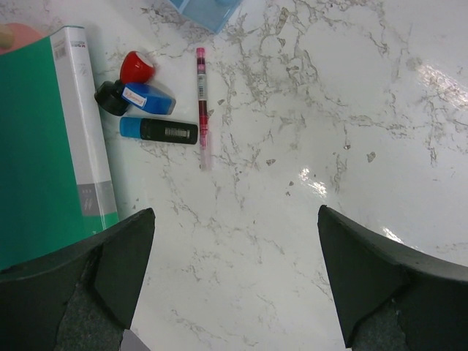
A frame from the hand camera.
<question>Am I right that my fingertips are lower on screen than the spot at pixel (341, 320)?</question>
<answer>no</answer>
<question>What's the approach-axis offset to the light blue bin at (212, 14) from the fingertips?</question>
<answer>225 mm</answer>
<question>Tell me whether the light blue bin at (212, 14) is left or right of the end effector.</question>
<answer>left</answer>
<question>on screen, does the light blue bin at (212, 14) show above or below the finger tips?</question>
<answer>above</answer>
